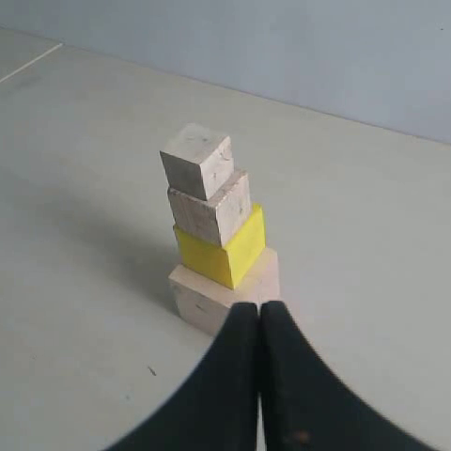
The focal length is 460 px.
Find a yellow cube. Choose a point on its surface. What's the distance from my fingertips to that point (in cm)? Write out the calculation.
Where the fingertips would meet: pixel (259, 338), depth ~ 12.0 cm
Yellow cube: pixel (226, 263), depth ~ 40.9 cm
Ahead = object depth - fingertip depth = 40.9 - 12.0 = 28.9 cm
Right of the fingertips ~ -2.5 cm
Down from the fingertips ~ 1.5 cm
Straight-line distance = sqrt(ahead**2 + right**2 + down**2) = sqrt(28.9**2 + (-2.5)**2 + 1.5**2) = 29.0 cm
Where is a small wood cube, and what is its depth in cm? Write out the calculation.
Position in the image: (196, 159)
Opposite edges: (165, 148), (231, 174)
Size in the image = sqrt((231 - 165)**2 + (174 - 148)**2) = 71 px
True size ~ 5.7 cm
Depth = focal length * true size / size in the image = 460 * 5.7 / 71 = 36.9 cm
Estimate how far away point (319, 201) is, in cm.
62.8
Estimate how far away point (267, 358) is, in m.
0.092
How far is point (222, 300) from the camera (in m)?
0.432
